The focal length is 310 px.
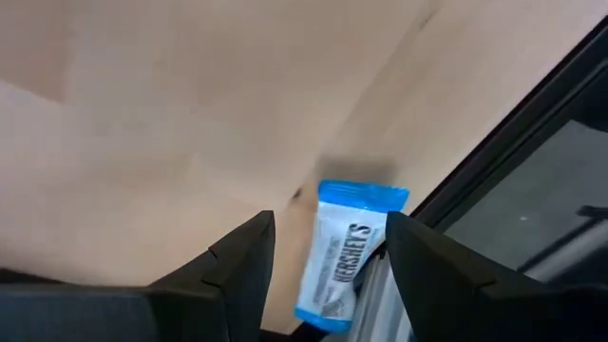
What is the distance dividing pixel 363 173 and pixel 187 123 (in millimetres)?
73

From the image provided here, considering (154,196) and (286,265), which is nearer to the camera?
(154,196)

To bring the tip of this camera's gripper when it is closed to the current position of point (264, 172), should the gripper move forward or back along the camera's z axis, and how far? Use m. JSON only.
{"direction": "forward", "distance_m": 0.020}

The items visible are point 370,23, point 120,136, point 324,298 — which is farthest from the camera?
point 324,298

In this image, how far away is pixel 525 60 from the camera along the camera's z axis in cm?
10.5

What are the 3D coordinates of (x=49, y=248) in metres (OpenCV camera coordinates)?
(-0.129, 0.038, 0.153)

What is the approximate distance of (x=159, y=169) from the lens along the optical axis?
5.00 inches

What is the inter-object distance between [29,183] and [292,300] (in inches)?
5.69

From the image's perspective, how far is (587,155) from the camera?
127 millimetres

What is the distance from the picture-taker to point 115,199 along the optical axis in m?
0.14

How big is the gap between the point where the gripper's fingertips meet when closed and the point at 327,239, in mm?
31

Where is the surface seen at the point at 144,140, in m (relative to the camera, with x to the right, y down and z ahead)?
(-0.062, -0.013, 0.118)

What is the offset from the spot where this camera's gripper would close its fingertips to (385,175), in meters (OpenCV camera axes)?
(0.024, -0.018, 0.024)

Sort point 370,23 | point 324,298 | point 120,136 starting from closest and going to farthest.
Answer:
point 370,23
point 120,136
point 324,298

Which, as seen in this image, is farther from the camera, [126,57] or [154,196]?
[154,196]

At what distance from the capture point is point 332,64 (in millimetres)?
104

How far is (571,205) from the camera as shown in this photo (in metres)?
0.14

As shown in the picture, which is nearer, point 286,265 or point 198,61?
point 198,61

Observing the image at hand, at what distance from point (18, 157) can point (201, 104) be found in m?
0.08

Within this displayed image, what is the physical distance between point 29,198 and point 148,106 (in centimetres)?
7.7

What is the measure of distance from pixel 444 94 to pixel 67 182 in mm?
156

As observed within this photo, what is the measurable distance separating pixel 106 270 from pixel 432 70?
0.18 m

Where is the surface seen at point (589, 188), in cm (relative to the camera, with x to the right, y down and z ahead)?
(12.9, 0.7, 13.8)

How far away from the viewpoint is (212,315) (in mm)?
51

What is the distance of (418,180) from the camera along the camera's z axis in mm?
135

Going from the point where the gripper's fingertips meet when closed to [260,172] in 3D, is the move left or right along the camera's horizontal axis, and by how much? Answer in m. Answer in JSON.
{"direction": "left", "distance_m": 0.029}

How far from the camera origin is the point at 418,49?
4.00 inches
